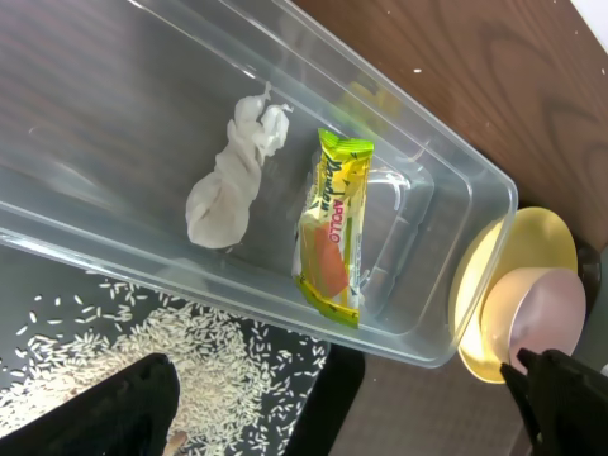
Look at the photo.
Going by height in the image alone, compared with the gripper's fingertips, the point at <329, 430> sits lower.
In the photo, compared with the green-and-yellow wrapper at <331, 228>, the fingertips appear lower.
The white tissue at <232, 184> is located 7 inches from the end effector's fingertips.
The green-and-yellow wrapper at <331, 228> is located 7 inches from the end effector's fingertips.
